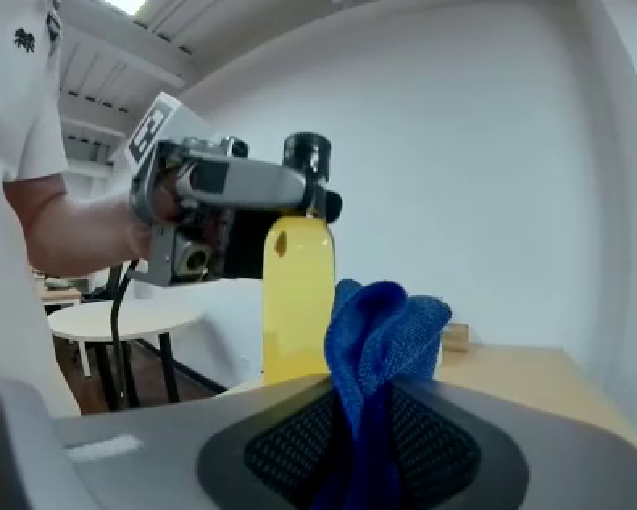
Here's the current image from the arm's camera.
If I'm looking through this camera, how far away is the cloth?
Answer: 9.3 cm from the camera.
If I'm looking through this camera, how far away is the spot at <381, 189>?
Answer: The depth is 106.3 cm.
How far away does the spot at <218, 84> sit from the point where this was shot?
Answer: Around 179.7 cm.
